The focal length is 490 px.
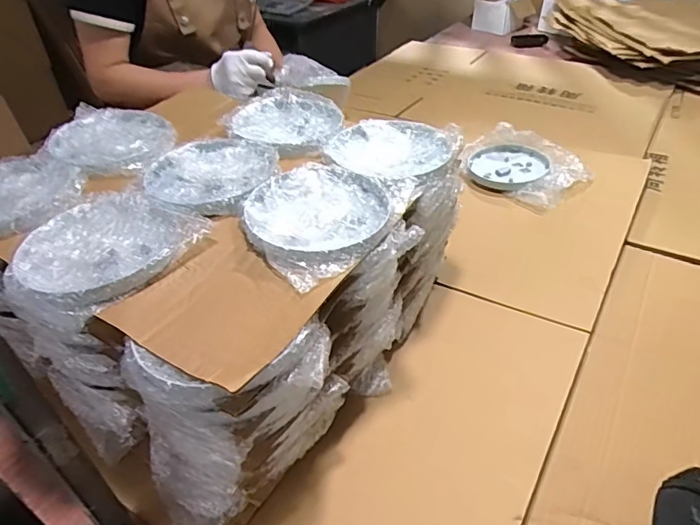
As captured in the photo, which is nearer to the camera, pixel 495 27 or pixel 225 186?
pixel 225 186

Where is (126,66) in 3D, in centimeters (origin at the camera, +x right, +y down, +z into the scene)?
(-39.3, -34.5, 85.7)

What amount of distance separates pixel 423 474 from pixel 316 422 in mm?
116

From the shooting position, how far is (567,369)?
534 mm

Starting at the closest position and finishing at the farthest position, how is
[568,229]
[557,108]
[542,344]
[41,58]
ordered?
1. [542,344]
2. [568,229]
3. [557,108]
4. [41,58]

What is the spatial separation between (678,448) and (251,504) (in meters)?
0.425

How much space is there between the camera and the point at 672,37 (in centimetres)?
120.8

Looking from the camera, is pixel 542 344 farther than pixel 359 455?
Yes

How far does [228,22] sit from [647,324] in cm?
89.0

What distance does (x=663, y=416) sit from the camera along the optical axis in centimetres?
52.7

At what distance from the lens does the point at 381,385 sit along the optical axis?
1.766 ft

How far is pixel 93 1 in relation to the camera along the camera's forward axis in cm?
80.1

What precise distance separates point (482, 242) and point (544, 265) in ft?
0.294

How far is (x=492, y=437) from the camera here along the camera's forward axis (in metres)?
0.483

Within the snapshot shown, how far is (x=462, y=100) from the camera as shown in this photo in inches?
43.82

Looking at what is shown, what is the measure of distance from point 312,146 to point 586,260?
1.318ft

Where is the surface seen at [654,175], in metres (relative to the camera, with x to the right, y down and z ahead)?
(0.541, -0.155, 0.867)

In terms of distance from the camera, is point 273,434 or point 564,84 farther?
point 564,84

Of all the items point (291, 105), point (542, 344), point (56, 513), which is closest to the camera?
point (56, 513)

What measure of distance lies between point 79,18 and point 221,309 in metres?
0.670

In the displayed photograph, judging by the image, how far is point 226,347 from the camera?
359 millimetres

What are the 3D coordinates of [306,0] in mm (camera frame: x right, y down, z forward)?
(-144, -879, 1637)

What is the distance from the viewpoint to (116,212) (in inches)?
18.39
